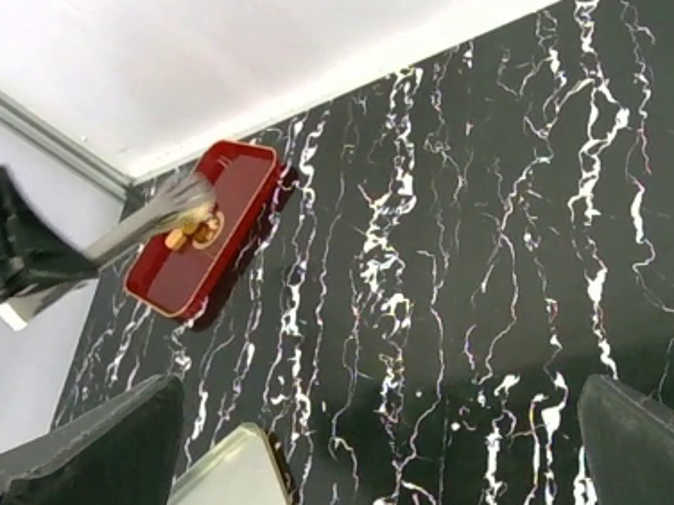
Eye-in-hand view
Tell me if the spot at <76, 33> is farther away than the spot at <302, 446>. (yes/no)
yes
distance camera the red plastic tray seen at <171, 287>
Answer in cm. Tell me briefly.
89.8 centimetres or so.
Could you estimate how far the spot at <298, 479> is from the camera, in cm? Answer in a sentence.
That's 61.6 centimetres.
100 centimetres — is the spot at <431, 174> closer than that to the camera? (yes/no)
yes
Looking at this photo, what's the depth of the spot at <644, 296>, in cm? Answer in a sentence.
It's about 50.1 centimetres away.
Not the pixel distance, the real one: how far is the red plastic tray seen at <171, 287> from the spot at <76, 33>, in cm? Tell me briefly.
About 33.3 centimetres, straight-line.
